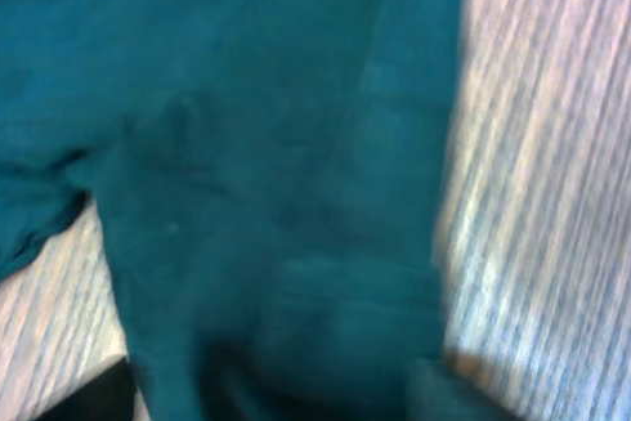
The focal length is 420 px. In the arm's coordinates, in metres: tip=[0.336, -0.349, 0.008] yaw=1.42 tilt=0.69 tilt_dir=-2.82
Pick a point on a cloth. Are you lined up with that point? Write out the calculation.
Cloth: pixel (237, 112)
Spot straight below the gripper: (299, 367)
Gap right in the picture ~ -0.020 m
Gap up in the picture ~ 0.075 m
Picture right, in the arm's axes = (cos(yaw), sin(yaw)) = (cos(1.42), sin(1.42)) = (0.150, 0.989)
Picture up, in the arm's axes = (-sin(yaw), cos(yaw)) = (-0.989, 0.150)
Move = gap right * picture right + gap up * picture up = -0.020 * (0.150, 0.989) + 0.075 * (-0.989, 0.150) = (-0.077, -0.009) m
Goal = tip + move = (0.336, -0.349) + (-0.077, -0.009) = (0.259, -0.358) m
Distance to move = sqrt((-0.077)**2 + (-0.009)**2) = 0.078 m
Lined up (within 0.02 m)? 0.078 >= 0.02, so no
